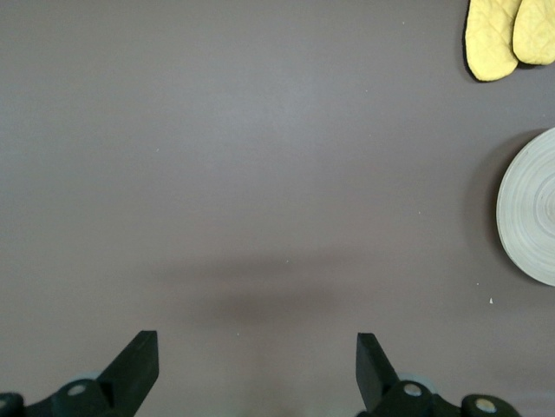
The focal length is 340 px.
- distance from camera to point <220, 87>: 0.56 metres.
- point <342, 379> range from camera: 0.64 metres.
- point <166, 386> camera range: 0.63 metres.
